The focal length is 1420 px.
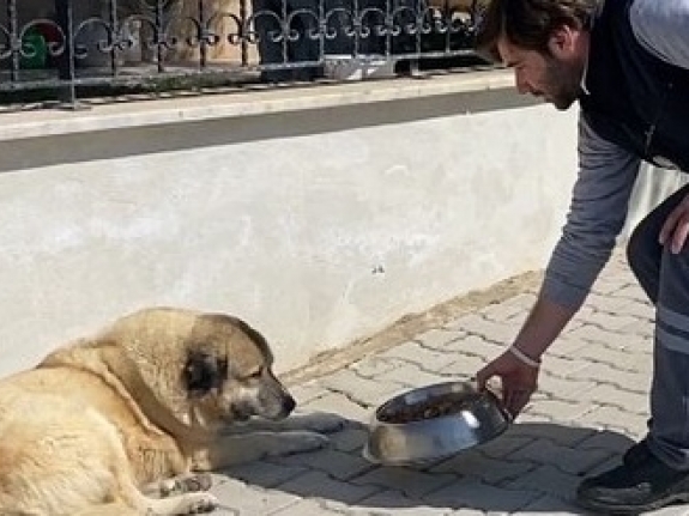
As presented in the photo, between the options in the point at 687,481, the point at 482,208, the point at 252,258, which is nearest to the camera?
the point at 687,481

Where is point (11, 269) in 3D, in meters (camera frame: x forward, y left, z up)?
(4.73, 1.11, -0.04)

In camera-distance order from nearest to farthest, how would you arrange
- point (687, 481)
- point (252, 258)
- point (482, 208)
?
point (687, 481) < point (252, 258) < point (482, 208)

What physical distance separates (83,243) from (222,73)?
3.83 feet

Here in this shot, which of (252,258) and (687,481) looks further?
(252,258)

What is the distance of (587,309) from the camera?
678 cm

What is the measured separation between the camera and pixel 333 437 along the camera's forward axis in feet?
16.9

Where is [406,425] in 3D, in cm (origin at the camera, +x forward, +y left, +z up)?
(451, -20, -53)

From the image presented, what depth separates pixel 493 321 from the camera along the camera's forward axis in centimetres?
649

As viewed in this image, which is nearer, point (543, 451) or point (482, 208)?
point (543, 451)

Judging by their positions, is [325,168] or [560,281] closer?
[560,281]

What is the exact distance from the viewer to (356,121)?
5.91 m

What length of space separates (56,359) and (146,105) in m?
1.02

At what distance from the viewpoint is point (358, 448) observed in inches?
198

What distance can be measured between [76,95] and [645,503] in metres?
2.57

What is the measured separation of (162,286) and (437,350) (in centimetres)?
141

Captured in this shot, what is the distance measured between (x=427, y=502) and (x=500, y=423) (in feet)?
1.17

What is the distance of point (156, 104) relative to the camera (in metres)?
5.22

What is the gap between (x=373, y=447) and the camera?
15.1 ft

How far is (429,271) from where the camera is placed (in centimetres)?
645

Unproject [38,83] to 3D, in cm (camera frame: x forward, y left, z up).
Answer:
(504, 108, 62)

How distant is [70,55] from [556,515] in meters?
2.37

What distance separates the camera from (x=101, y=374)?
467cm
